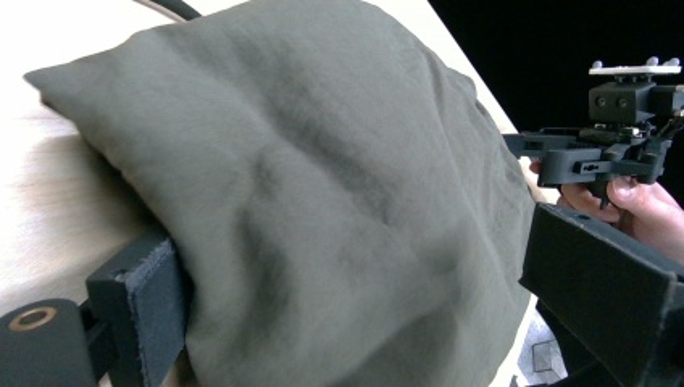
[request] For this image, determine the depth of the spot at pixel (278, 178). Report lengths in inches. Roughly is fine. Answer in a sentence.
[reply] I'd estimate 3 inches.
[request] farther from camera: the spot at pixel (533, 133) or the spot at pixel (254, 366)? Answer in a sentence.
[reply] The spot at pixel (533, 133) is further away.
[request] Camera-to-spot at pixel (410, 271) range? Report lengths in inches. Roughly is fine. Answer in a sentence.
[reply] The depth is 4 inches.
